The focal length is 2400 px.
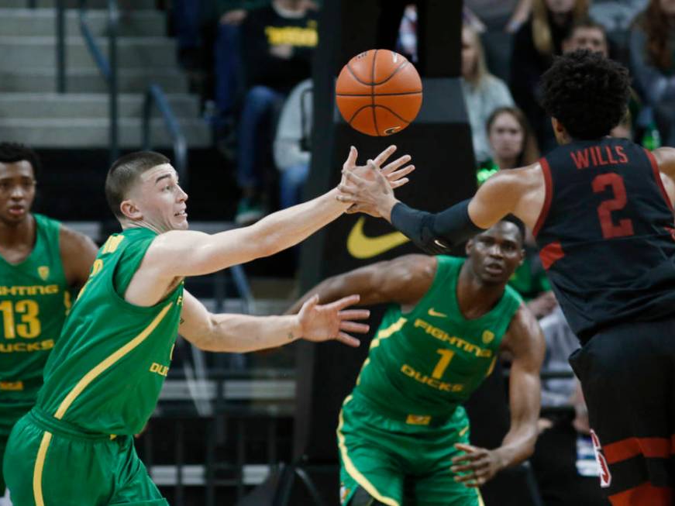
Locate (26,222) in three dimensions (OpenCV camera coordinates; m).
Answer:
(-1.60, -0.16, 12.36)

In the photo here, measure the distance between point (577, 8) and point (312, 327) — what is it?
943 centimetres

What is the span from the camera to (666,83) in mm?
18690

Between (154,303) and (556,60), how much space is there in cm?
178

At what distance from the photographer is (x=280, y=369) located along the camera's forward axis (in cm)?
1684

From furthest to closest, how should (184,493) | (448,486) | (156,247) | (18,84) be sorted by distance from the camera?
(18,84), (184,493), (448,486), (156,247)

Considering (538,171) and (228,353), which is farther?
(228,353)

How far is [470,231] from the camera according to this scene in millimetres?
9222

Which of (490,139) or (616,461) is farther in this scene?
(490,139)

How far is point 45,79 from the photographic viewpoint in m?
20.8

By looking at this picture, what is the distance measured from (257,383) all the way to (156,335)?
7277 mm

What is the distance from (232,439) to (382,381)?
3.72m

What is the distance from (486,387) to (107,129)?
694cm

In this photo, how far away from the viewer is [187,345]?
57.4 ft

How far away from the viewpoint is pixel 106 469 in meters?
8.91

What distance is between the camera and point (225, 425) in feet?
49.0

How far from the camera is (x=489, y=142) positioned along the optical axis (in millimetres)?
16714

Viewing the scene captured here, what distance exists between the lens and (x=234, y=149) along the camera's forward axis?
1983 cm

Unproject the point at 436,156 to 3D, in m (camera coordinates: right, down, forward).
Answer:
(0.57, -0.56, 13.85)

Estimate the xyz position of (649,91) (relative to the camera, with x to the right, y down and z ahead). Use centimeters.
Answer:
(243, -126, 1875)

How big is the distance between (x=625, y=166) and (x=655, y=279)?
457mm

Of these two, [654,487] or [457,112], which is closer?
[654,487]

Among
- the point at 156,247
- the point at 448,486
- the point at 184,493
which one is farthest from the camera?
the point at 184,493
